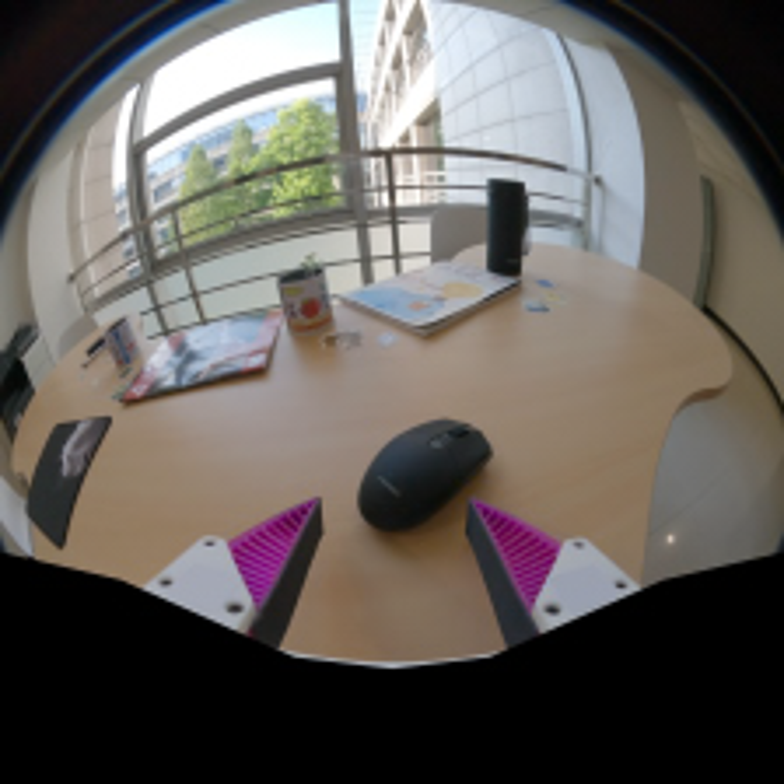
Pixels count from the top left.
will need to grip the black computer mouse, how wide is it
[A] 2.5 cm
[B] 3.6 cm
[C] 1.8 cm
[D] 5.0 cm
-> D
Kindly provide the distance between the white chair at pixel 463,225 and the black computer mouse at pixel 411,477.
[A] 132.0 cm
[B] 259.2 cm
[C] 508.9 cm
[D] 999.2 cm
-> A
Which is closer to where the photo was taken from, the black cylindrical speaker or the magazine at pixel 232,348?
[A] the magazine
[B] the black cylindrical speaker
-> A
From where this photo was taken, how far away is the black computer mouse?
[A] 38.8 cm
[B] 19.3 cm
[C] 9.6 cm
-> B
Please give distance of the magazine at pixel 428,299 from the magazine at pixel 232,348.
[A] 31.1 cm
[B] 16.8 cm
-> A
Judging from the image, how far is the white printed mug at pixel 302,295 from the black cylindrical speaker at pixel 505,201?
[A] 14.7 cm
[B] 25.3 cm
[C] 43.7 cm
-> C
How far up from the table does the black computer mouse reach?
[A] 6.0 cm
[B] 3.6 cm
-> B
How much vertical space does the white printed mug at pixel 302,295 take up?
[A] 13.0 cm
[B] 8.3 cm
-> B
